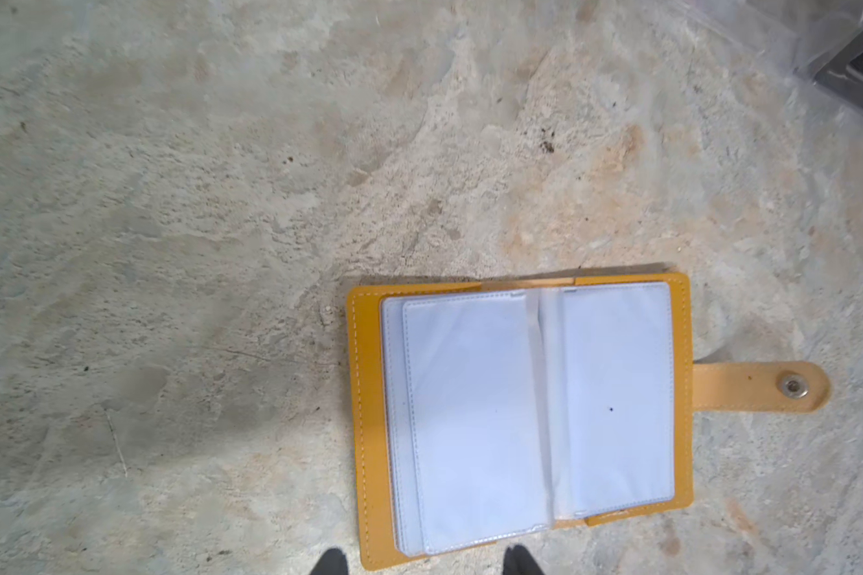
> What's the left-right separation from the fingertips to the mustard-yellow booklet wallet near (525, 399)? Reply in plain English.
The lateral offset of the mustard-yellow booklet wallet from the gripper fingertips is 4.2 cm right.
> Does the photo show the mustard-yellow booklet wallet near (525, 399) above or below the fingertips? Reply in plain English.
The mustard-yellow booklet wallet near (525, 399) appears above the fingertips in the photo.
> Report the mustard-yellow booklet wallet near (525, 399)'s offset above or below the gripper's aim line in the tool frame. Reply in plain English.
The up/down offset of the mustard-yellow booklet wallet near (525, 399) from the tool axis, in the end effector's frame, is 2.6 cm down.
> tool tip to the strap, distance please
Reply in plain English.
The Euclidean distance from the gripper fingertips to the strap is 18.1 cm.
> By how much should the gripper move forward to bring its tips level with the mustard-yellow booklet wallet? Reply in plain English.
The approach-axis offset between the TCP and the mustard-yellow booklet wallet is 8.9 cm.
